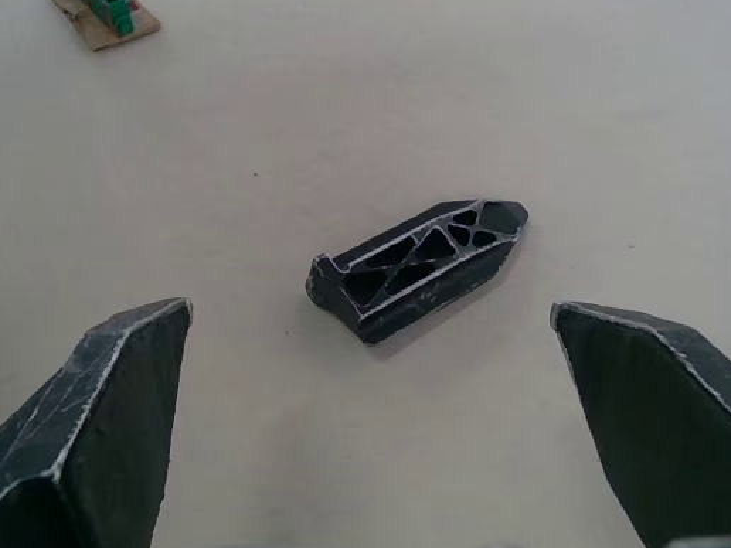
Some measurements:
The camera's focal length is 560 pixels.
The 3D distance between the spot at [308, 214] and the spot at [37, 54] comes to 14 cm.
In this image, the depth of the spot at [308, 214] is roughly 18 cm.
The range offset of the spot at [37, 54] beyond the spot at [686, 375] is 14 cm.
